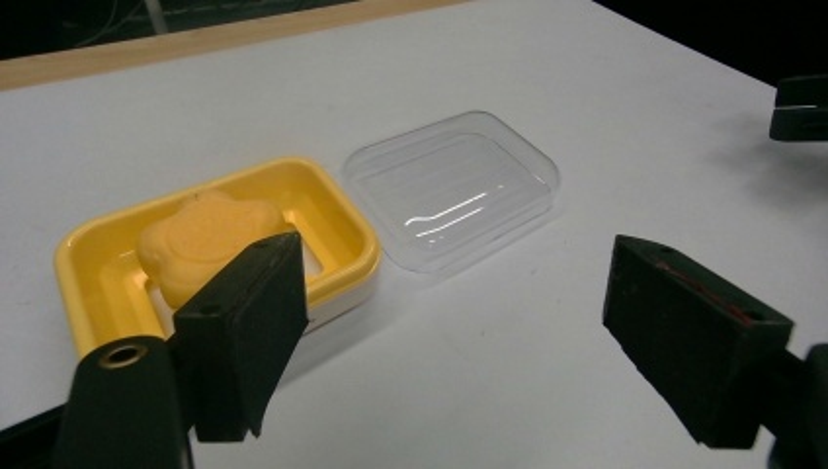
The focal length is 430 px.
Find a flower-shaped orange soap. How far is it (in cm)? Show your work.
Location: (190, 241)
Opposite edges: (150, 276), (254, 200)
Span in pixels = √((254 - 150)² + (276 - 200)²) = 129 px
True span ≈ 5.5 cm
Distance = focal length · true span / span in pixels = 430 · 5.5 / 129 = 18.3 cm
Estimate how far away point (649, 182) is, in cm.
31.7
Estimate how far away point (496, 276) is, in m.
0.246
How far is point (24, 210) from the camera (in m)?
0.241
